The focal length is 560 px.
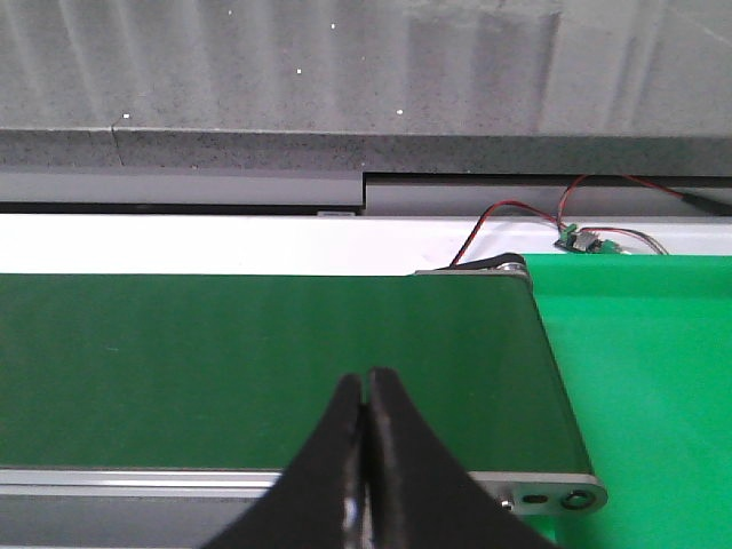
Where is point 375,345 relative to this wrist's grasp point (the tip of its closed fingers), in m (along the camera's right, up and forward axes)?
(0.005, -0.018, 0.216)

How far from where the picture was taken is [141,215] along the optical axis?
1.878ft

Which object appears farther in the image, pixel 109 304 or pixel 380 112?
pixel 380 112

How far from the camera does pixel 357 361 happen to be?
0.322 metres

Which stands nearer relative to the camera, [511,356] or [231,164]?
[511,356]

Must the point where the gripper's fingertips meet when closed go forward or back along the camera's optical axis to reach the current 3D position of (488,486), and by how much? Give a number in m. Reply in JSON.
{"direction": "forward", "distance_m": 0.147}

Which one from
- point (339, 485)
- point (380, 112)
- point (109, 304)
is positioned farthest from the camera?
point (380, 112)

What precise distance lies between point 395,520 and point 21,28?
939mm

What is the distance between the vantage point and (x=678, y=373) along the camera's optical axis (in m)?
0.398

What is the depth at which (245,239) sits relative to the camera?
1.777 feet

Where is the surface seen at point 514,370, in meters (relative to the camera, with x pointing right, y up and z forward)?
(0.085, -0.061, 0.316)

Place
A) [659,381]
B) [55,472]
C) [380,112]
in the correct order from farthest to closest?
[380,112] → [659,381] → [55,472]

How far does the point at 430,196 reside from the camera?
57.2cm

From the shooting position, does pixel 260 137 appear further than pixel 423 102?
No

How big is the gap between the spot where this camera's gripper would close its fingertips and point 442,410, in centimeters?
18.8

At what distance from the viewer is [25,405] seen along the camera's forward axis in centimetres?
29.8

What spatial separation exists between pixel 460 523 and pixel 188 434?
0.248m

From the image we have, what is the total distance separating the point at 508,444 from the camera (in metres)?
0.277

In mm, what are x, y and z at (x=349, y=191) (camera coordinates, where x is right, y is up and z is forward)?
(-13, 70, 567)

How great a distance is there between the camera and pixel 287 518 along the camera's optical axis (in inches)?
2.57

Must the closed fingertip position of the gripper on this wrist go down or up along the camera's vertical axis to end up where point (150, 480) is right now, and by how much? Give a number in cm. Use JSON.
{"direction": "down", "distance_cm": 7.2}

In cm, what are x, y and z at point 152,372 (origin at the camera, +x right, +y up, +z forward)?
(-11.7, -6.2, 31.6)

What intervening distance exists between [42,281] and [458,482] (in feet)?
1.249

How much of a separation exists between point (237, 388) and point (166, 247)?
26.5cm

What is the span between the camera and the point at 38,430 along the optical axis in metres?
0.286

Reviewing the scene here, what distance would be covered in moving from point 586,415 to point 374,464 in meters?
0.322

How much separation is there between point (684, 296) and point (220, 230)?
41.6cm
